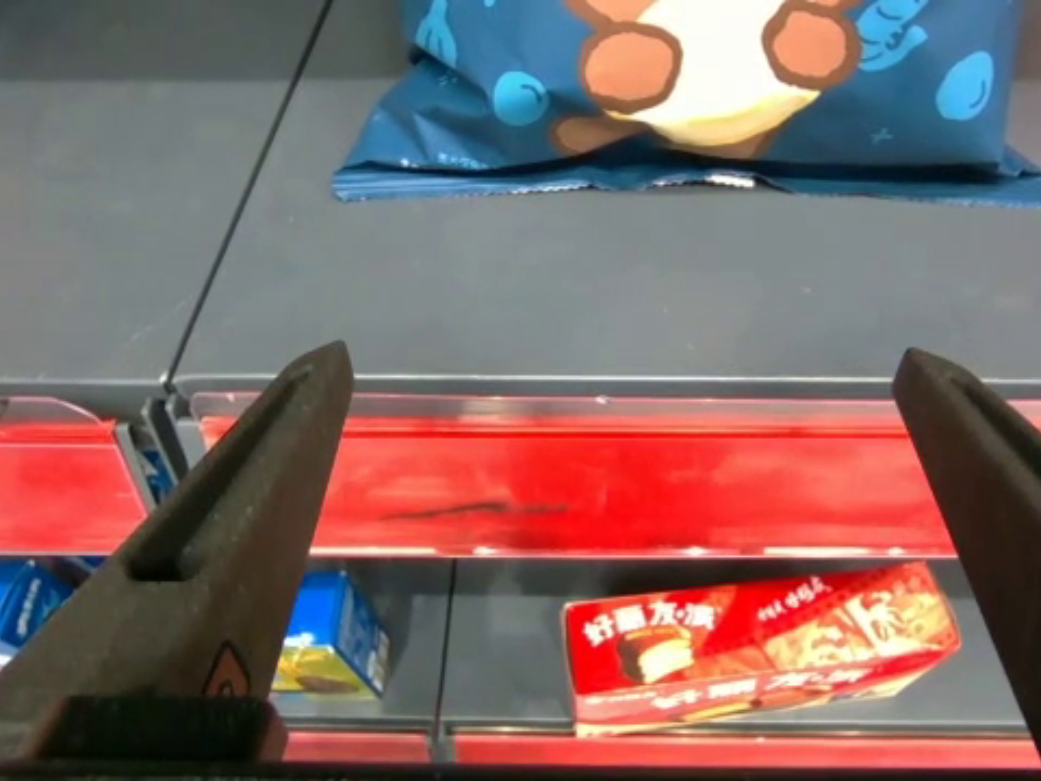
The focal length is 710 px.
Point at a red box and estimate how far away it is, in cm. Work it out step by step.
Pixel: (757, 638)
Opposite edges: (571, 671), (956, 626)
Span in pixels = sqrt((956 - 571)**2 + (671 - 626)**2) = 388 px
True span ~ 24.1 cm
Distance = focal length * true span / span in pixels = 710 * 24.1 / 388 = 44.1 cm
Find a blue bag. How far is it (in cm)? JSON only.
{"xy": [701, 87], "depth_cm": 17.8}
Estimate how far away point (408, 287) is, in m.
0.192
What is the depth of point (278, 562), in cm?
9.2
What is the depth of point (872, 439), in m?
0.172
